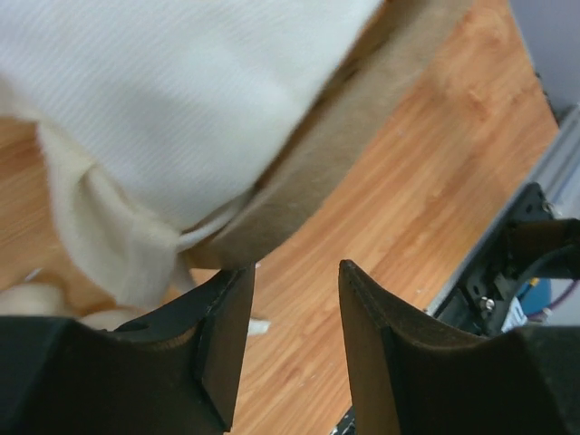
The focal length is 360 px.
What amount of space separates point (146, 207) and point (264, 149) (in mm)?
38

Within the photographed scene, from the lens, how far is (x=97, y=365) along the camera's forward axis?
4.2 cm

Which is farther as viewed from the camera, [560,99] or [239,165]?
[560,99]

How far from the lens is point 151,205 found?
0.101 metres

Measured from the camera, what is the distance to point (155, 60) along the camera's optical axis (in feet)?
0.273

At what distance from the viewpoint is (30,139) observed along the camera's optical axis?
18.3 cm

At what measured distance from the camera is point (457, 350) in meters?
0.043

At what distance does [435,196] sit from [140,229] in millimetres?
306

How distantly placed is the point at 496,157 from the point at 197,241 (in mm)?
408

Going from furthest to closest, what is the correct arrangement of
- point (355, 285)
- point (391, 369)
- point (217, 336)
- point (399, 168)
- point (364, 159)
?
point (399, 168), point (364, 159), point (355, 285), point (217, 336), point (391, 369)

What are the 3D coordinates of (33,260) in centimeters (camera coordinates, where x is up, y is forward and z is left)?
(-2.0, 18.0, 13.5)

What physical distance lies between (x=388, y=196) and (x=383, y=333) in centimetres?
25.1

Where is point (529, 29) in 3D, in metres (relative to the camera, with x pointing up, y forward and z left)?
(0.287, 0.525, -0.351)

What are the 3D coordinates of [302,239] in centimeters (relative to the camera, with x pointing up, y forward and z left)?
(-1.4, 26.4, -0.5)

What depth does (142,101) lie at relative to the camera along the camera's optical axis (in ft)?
0.283

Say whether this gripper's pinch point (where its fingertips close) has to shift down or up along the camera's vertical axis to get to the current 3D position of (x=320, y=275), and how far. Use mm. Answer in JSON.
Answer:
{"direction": "down", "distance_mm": 23}

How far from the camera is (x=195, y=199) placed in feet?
0.330

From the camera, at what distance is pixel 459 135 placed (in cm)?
37.5

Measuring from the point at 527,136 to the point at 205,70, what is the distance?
49.1cm

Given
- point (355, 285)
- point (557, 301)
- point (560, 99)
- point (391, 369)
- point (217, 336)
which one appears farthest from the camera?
point (560, 99)

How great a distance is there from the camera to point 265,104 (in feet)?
0.314

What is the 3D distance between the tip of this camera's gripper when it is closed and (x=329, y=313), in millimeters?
135

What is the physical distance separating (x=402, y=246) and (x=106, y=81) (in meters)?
0.280

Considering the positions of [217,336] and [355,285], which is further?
[355,285]

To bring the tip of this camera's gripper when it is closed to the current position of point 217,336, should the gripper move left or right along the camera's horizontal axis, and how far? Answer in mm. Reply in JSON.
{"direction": "left", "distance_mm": 19}

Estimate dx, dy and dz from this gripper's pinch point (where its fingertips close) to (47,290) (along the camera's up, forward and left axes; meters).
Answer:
(-0.015, 0.020, 0.120)

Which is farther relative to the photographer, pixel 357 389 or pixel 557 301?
pixel 557 301
